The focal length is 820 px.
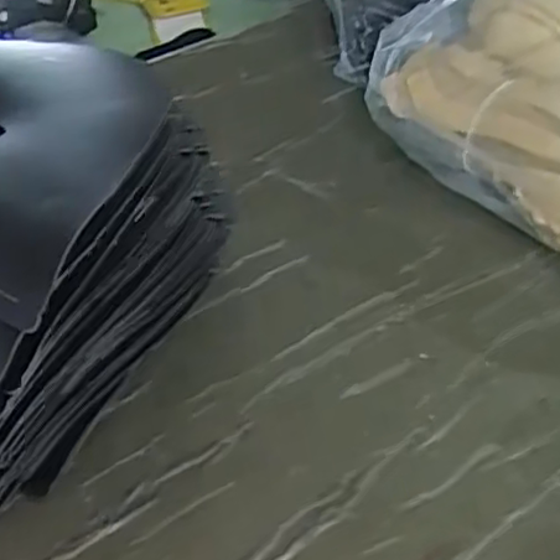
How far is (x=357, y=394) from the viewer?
47.3 cm

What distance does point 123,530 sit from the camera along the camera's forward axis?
407mm

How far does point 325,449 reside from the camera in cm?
44.3

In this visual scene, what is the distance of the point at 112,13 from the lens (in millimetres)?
952

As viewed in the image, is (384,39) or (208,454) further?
(384,39)

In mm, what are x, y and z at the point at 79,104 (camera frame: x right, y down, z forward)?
(-104, -91, 424)

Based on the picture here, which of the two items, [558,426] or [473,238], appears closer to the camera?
[558,426]

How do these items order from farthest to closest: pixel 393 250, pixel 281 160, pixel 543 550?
pixel 281 160, pixel 393 250, pixel 543 550

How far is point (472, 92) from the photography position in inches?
24.04

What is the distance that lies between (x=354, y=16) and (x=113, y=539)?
1.589ft

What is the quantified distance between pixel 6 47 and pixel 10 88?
0.223 feet

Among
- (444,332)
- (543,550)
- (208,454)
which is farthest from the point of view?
(444,332)

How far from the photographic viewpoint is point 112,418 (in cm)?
46.1

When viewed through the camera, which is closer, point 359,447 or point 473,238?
point 359,447

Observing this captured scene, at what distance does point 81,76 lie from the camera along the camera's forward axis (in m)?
0.453

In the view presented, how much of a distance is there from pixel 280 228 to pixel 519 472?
0.781 feet

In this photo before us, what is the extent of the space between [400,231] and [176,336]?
0.182 meters

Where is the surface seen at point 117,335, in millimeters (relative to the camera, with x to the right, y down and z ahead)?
(-84, 28, 422)

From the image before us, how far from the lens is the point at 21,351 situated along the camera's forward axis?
326 mm

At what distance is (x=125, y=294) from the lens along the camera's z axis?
41.1 centimetres

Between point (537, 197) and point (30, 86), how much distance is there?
1.083 ft

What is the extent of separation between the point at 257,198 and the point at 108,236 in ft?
0.821

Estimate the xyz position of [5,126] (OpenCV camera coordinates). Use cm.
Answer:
(-14.2, -7.9, 42.1)
